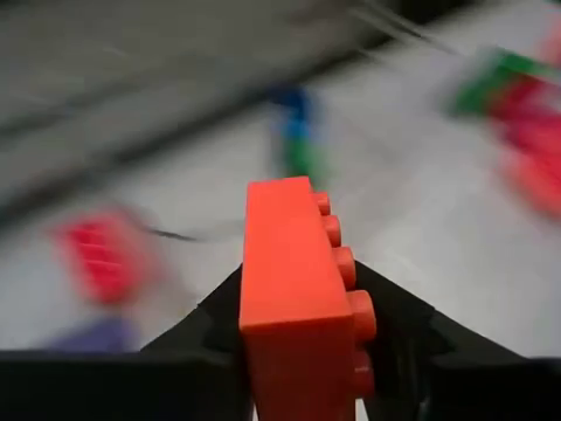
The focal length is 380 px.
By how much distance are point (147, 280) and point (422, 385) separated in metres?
0.25

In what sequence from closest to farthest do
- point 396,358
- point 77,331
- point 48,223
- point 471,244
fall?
point 396,358, point 77,331, point 48,223, point 471,244

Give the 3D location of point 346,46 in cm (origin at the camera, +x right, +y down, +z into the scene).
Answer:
(8.0, -19.9, 46.5)

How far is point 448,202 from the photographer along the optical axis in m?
0.34

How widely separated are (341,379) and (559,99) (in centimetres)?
50.5

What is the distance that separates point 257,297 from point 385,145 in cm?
33.8

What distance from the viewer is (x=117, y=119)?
0.36 meters

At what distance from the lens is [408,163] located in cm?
36.7

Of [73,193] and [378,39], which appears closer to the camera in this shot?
[73,193]

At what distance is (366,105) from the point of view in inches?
16.22

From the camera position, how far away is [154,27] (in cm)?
48.3

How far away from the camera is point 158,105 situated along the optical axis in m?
0.38

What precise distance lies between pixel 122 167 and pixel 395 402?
313 mm

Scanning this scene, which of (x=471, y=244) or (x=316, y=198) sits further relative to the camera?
(x=471, y=244)

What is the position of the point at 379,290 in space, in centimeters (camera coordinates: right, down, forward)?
(2.1, 1.7, 8.4)

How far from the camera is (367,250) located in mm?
308

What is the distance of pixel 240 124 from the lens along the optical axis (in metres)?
0.38
